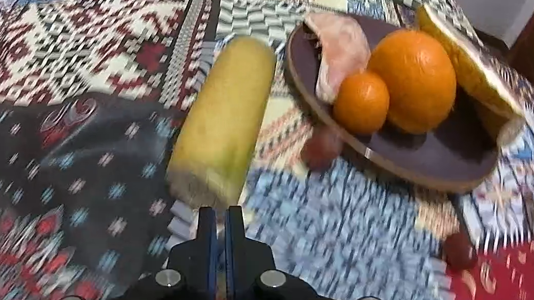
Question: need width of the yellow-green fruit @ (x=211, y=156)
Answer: About 35 mm.

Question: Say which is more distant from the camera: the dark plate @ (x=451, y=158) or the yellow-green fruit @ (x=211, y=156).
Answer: The dark plate.

